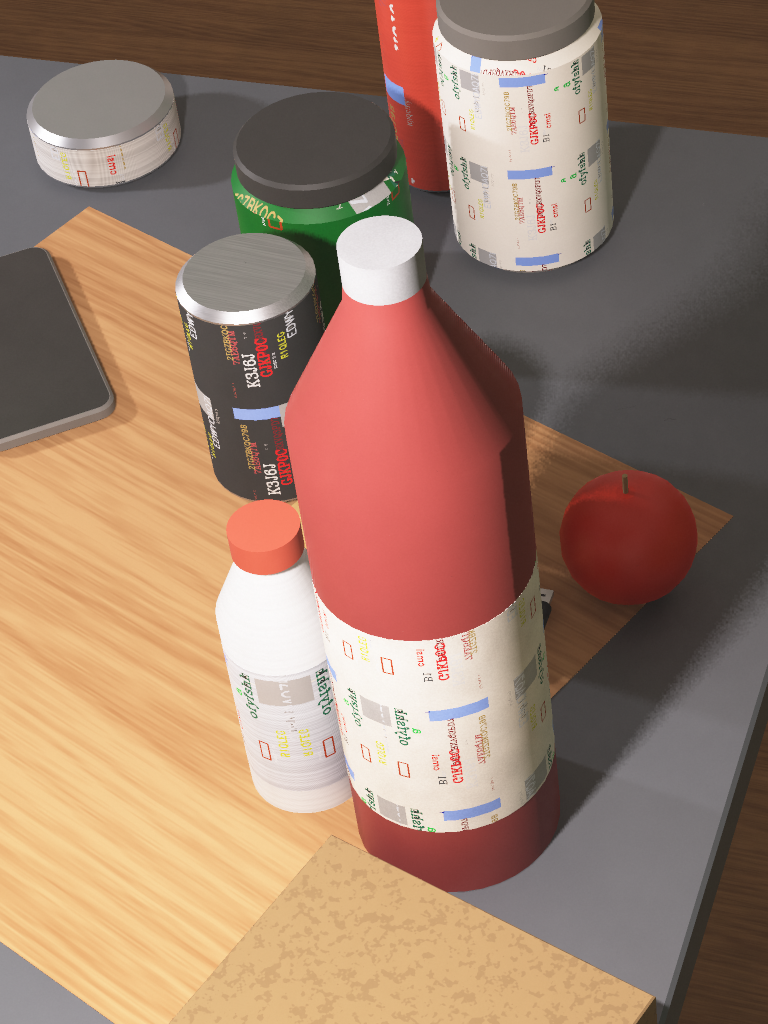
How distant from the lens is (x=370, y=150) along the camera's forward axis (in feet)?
4.142

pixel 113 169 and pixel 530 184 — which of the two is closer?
pixel 530 184

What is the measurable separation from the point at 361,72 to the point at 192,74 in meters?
0.191

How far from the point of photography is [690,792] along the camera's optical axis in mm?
1091

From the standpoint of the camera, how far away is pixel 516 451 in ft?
3.045

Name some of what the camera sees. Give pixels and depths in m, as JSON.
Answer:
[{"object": "can", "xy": [104, 124], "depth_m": 1.433}]

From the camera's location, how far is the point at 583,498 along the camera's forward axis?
3.775 ft

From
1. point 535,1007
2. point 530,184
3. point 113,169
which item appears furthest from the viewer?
point 113,169

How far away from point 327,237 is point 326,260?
0.014m

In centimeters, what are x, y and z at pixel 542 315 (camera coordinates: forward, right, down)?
(132.7, 8.3, -10.2)

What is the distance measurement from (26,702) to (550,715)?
0.264 m

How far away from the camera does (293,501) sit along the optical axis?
1.247 meters

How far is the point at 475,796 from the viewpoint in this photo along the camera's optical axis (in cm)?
102.5

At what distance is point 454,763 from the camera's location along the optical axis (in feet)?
3.309

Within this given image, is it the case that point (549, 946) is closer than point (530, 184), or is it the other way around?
point (549, 946)

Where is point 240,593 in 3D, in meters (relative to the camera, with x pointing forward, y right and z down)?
(1.030, -0.058, 0.033)

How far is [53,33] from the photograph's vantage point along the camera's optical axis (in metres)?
2.923

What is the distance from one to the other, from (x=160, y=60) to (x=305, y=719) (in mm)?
1905
